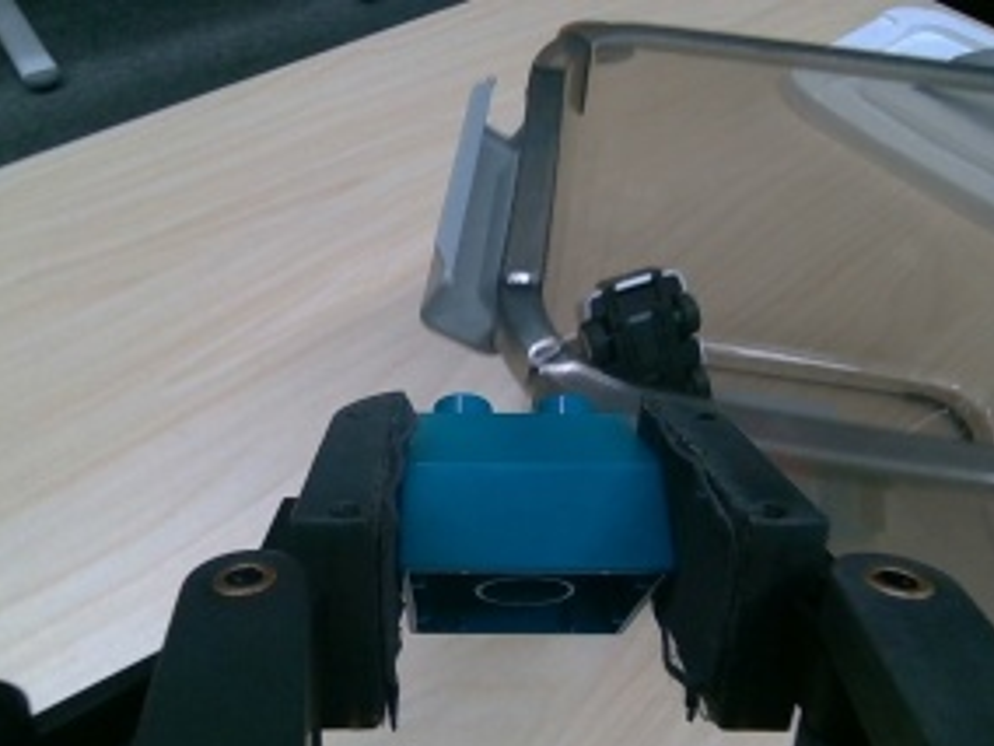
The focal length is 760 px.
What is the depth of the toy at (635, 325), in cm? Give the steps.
Actual size ≈ 4.6 cm
Edge pixels: (581, 316), (698, 336)
Size in pixels = √((698 − 581)² + (336 − 316)²) = 119 px
Depth = focal length × actual size ÷ size in pixels = 760 × 4.6 ÷ 119 = 29.4 cm
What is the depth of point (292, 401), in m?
0.309
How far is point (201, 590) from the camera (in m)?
0.070
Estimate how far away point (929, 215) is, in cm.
29.2
